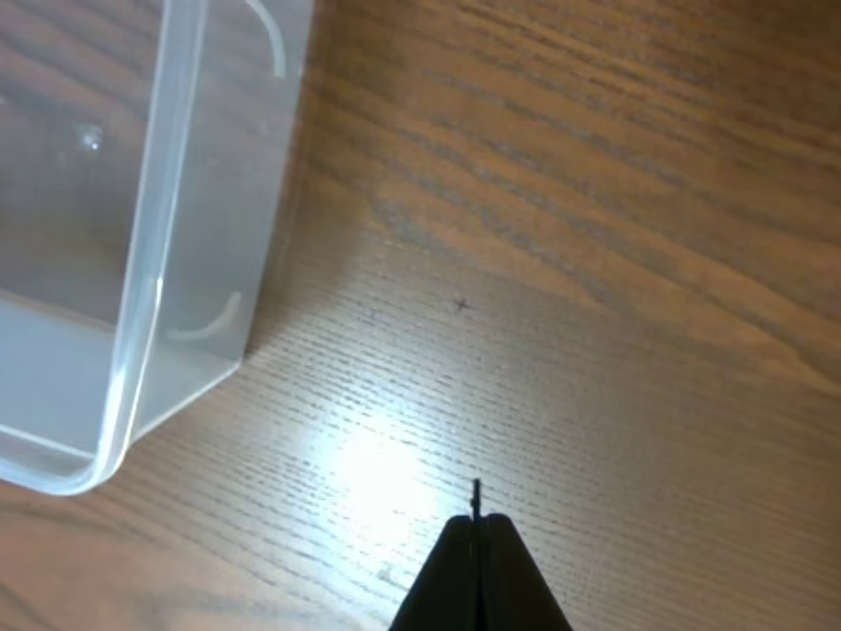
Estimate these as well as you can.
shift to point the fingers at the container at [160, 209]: 82 millimetres left, 36 millimetres up
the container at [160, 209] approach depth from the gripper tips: 85 millimetres
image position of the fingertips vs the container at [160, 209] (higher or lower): lower
